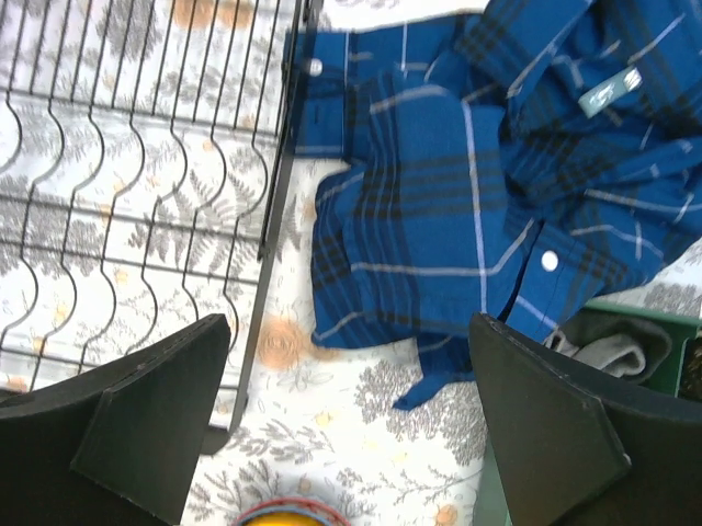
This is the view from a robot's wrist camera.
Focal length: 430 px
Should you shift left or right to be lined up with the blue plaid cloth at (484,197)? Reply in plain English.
right
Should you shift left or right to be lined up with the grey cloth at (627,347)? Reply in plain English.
right
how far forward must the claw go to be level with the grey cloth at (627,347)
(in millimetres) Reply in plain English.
Around 72 mm forward.
